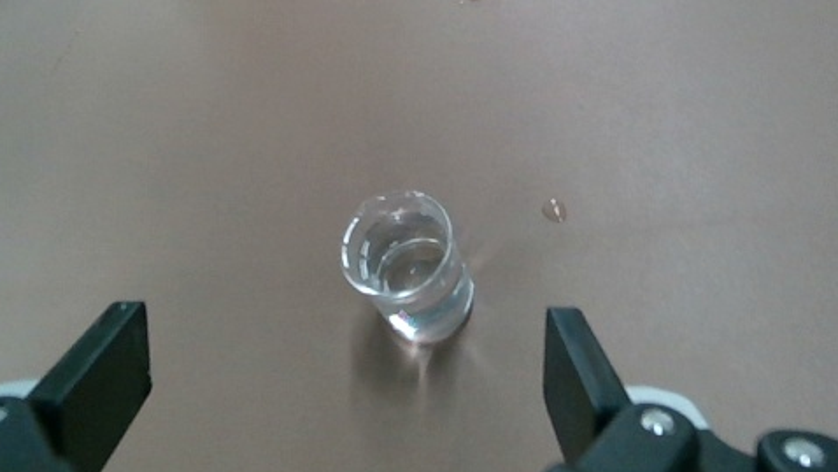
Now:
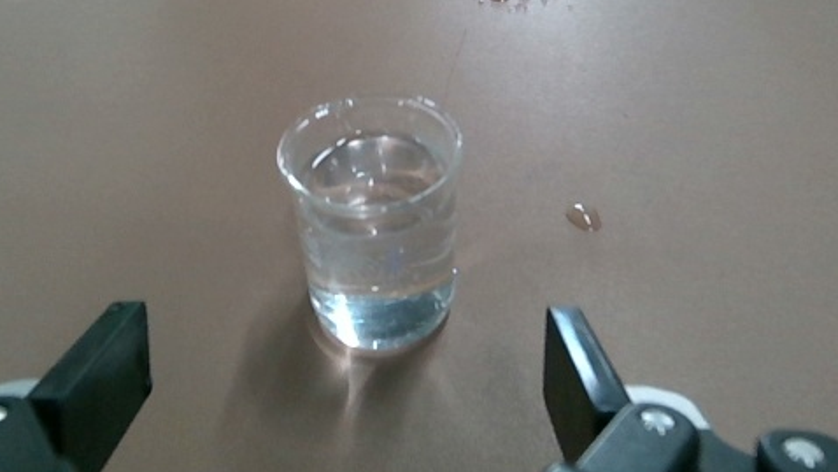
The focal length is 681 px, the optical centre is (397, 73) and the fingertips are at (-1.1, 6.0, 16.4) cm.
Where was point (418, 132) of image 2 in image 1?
[423, 208]
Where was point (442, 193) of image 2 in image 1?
[446, 259]
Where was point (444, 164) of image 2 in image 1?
[447, 227]
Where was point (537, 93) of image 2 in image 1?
[514, 96]
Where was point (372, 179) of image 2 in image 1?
[401, 245]
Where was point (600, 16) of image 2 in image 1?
out of view
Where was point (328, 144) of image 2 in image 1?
[368, 223]
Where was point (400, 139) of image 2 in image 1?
[411, 210]
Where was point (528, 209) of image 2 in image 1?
[513, 209]
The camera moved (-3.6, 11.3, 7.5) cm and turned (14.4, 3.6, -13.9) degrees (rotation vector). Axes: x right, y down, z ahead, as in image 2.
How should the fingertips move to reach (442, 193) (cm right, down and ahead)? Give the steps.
In image 1: (446, 259)
Lens distortion: small
Corrected for the turn = (446, 259) rotated by (-14.4, -3.6, 13.9) degrees = (333, 461)
Shift in y = 461 − 193 = 268 px
Pixels from centre = 461 − 73 = 388 px
Depth = (focal length × move down − pixels from centre × move ahead) ÷ shift = (681 × 11.3 − 388 × 7.5) ÷ 268 = (7695.3 − 2910) ÷ 268 = 4785.3 ÷ 268 = 17.9 cm
Right of the camera = (x − centre x) × depth ÷ focal length = (442 − 397) × 17.9 ÷ 681 = 1.2 cm
Down from the camera = (y − centre y) × depth ÷ focal length = (193 − 73) × 17.9 ÷ 681 = 3.2 cm
Offset = (right, down, depth) − fingertips = (1.2, 3.2, 17.9) − (-1.1, 6.0, 16.4) = (2.3, -2.8, 1.5) cm
Between the fingers? no
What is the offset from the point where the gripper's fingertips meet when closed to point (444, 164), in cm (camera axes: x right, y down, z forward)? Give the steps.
In image 1: (447, 227)
Lens distortion: small
Corrected for the turn = (447, 227) rotated by (-14.4, -3.6, 13.9) degrees = (343, 423)
Shift in y = 423 − 164 = 259 px
Pixels from centre = 423 − 73 = 350 px
Depth = (focal length × move down − pixels from centre × move ahead) ÷ shift = (681 × 11.3 − 350 × 7.5) ÷ 259 = (7695.3 − 2625) ÷ 259 = 5070.3 ÷ 259 = 19.6 cm
Right of the camera = (x − centre x) × depth ÷ focal length = (444 − 397) × 19.6 ÷ 681 = 1.4 cm
Down from the camera = (y − centre y) × depth ÷ focal length = (164 − 73) × 19.6 ÷ 681 = 2.6 cm
Offset = (right, down, depth) − fingertips = (1.4, 2.6, 19.6) − (-1.1, 6.0, 16.4) = (2.5, -3.4, 3.2) cm
Between the fingers? no
